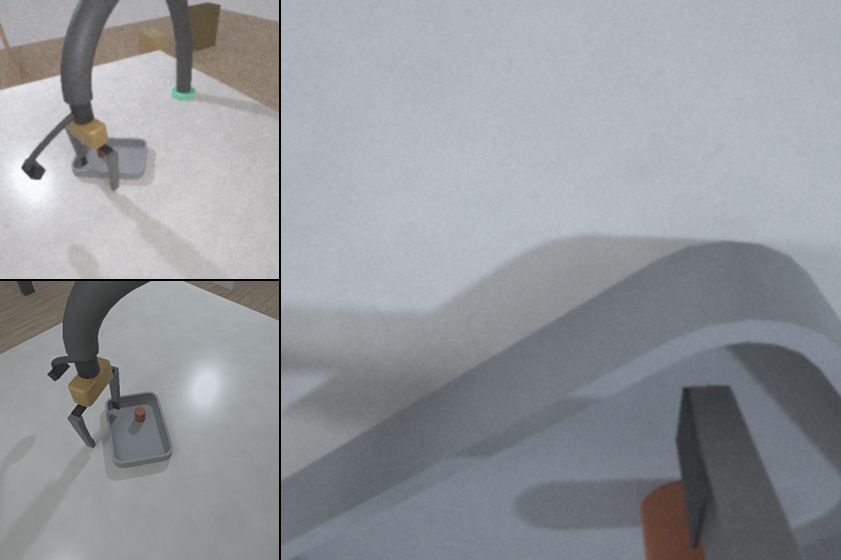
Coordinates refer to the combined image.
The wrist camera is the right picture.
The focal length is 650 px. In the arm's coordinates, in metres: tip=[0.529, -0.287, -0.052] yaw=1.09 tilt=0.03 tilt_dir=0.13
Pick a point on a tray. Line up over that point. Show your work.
Tray: at (572, 495)
Spot straight below the gripper: (440, 358)
Offset right in the picture ≈ 0.030 m
Offset up in the picture ≈ -0.056 m
Picture right, in the arm's axes = (cos(yaw), sin(yaw)) = (cos(1.09), sin(1.09)) = (0.462, 0.887)
Picture up, in the arm's axes = (-sin(yaw), cos(yaw)) = (-0.887, 0.462)
Move = offset right · picture right + offset up · picture up = 0.030 · (0.462, 0.887) + (-0.056) · (-0.887, 0.462) = (0.064, 0.001) m
Target = tip + move = (0.529, -0.287) + (0.064, 0.001) = (0.593, -0.286) m
Distance to move = √(0.064² + 0.001²) = 0.064 m
Lined up before moving (within 0.02 m)? 0.064 ≥ 0.02, so no
